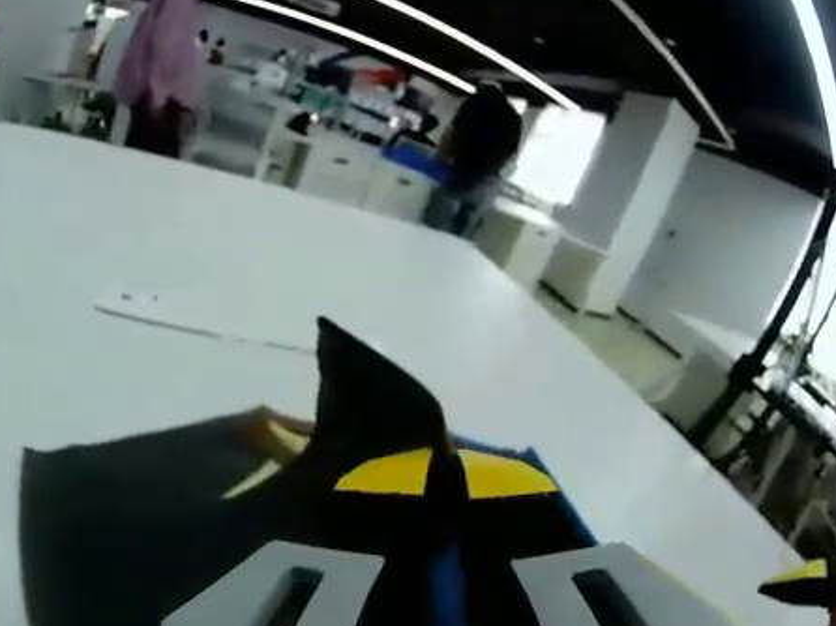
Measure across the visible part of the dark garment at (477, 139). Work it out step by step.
True size ≈ 40.3 cm
Opposite edges: (450, 137), (518, 143)
Size in pixels = sqrt((518 - 450)^2 + (143 - 137)^2) = 68 px
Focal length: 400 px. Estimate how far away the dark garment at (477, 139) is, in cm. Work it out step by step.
Distance from the camera = focal length * true size / size in pixels = 400 * 40.3 / 68 = 237.1 cm
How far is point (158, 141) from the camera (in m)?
1.21
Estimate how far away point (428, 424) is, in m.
0.12
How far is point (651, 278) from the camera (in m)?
4.43
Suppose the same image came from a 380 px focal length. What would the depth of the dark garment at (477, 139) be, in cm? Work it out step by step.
Distance from the camera = focal length * true size / size in pixels = 380 * 40.3 / 68 = 225.2 cm
